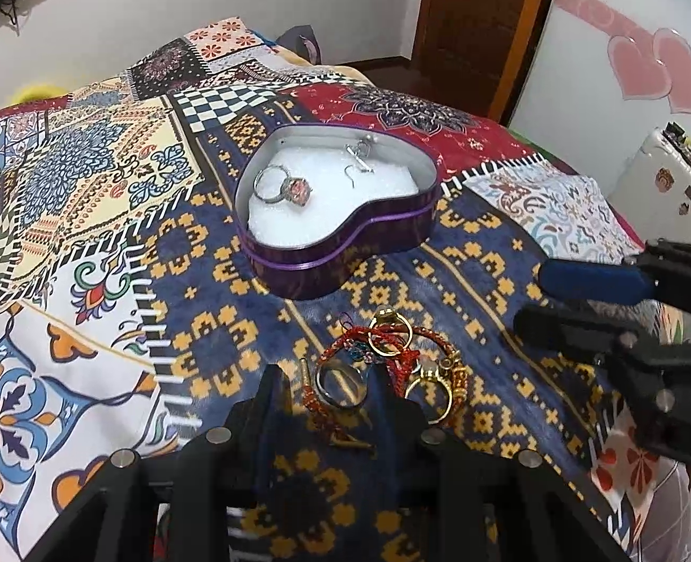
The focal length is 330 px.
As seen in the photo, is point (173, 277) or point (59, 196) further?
point (59, 196)

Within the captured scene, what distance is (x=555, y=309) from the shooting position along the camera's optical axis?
106 millimetres

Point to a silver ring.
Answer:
(340, 385)

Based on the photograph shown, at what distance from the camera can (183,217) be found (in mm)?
172

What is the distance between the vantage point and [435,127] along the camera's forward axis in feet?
0.744

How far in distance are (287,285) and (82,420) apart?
0.370 feet

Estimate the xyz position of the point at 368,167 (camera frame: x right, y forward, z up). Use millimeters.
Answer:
(13, 174, 64)

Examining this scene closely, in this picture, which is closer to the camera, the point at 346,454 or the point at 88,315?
the point at 346,454

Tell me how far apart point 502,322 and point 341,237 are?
82 mm

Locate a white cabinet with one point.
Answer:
(681, 184)

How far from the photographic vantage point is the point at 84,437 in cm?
8.9

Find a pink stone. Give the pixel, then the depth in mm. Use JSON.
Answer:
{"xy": [301, 192], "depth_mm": 152}

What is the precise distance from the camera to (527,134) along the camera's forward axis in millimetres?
959

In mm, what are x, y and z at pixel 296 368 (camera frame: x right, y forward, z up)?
(-20, 128, -35)

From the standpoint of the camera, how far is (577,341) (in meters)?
0.092

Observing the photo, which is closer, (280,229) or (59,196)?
(280,229)

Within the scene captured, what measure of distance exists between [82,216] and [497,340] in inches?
10.45

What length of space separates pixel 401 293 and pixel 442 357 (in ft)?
0.115

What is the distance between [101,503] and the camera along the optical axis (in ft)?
0.143

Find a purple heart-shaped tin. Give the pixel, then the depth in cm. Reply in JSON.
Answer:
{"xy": [354, 264], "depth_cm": 15.1}

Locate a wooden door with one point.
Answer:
(475, 19)

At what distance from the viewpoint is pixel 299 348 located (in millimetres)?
133
